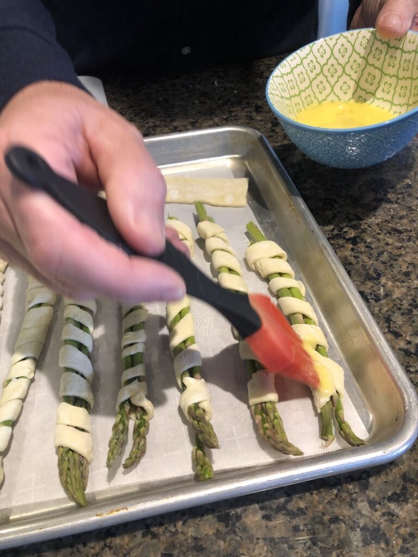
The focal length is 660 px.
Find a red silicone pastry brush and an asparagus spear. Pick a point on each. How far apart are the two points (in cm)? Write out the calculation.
Red silicone pastry brush: pixel (201, 286), depth ≈ 32.7 cm
Asparagus spear: pixel (196, 410), depth ≈ 38.4 cm
Gap in the image plane ≈ 7.3 cm
Depth gap = 38.4 - 32.7 = 5.7 cm
Distance = √(gap in the image plane² + depth gap²) = √(7.3² + 5.7²) = 9.3 cm
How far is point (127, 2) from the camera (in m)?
0.56
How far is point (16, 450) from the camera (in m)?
0.39
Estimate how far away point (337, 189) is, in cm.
49.4
